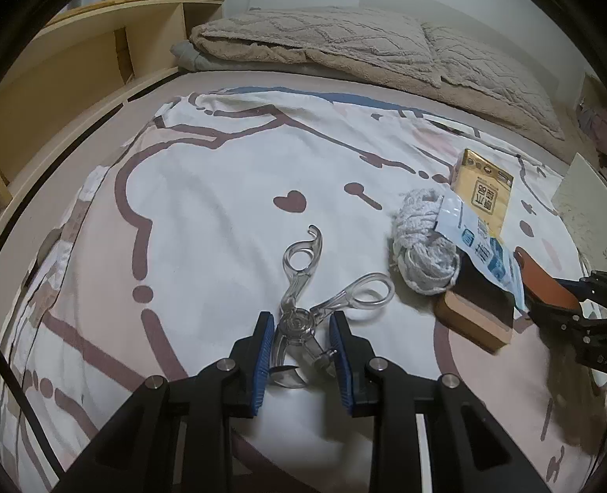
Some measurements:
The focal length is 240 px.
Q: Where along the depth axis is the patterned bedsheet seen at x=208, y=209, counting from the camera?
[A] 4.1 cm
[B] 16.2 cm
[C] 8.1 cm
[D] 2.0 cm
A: B
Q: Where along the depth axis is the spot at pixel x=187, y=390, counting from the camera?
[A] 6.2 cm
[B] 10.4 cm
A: A
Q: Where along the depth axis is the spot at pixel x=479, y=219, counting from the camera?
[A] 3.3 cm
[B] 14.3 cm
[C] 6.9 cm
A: B
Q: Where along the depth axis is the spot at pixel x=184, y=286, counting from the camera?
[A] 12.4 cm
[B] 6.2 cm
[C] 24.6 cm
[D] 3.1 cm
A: A
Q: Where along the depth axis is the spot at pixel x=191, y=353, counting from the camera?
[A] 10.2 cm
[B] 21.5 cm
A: A
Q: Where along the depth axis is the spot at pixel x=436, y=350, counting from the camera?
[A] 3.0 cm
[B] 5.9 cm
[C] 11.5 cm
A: C
